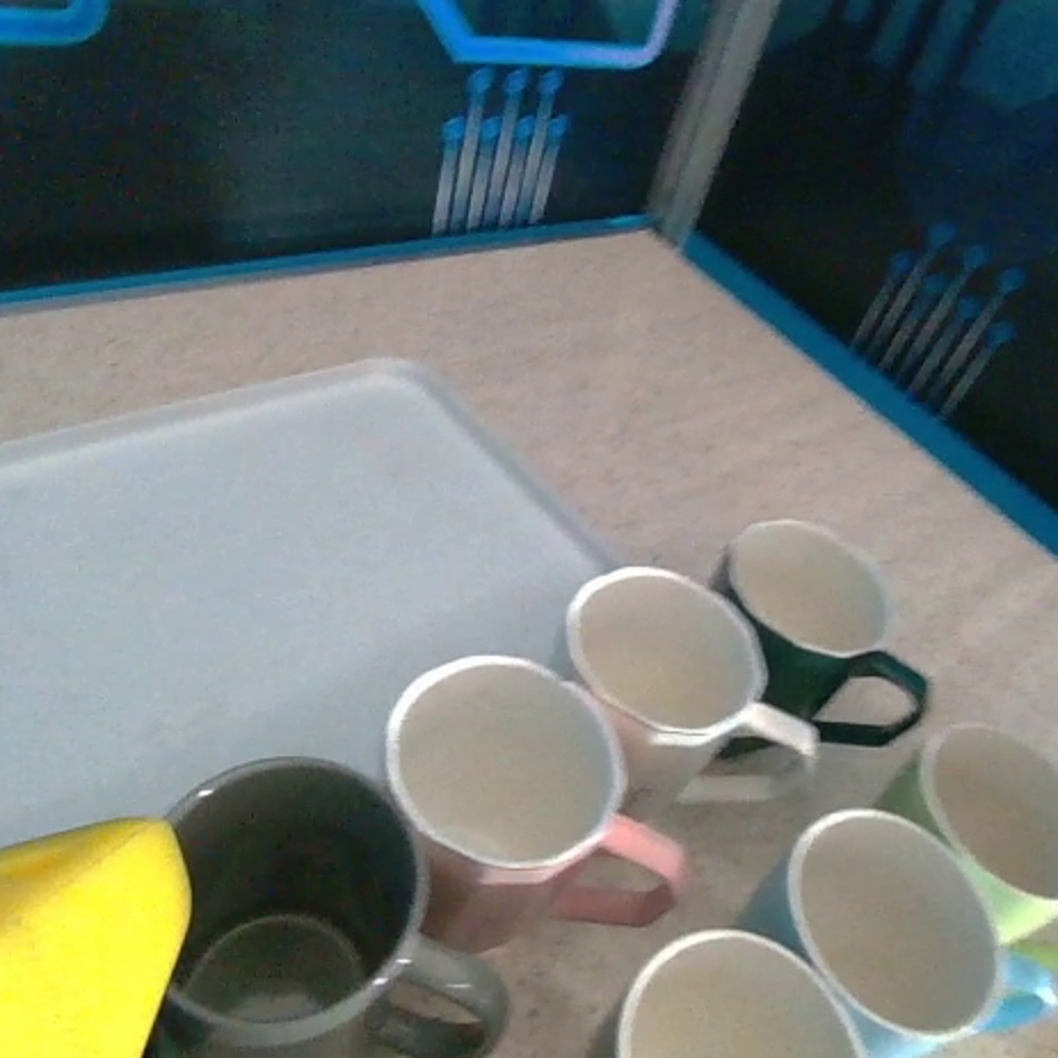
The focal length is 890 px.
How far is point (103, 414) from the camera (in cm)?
51.1
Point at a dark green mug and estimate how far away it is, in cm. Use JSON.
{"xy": [810, 595], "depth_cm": 45.1}
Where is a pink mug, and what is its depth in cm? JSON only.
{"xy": [506, 766], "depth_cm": 34.3}
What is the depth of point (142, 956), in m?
0.087
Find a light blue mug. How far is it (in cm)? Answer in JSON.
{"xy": [871, 901], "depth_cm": 35.8}
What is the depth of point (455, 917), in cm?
30.7
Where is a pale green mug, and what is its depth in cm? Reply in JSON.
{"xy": [983, 789], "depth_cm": 40.8}
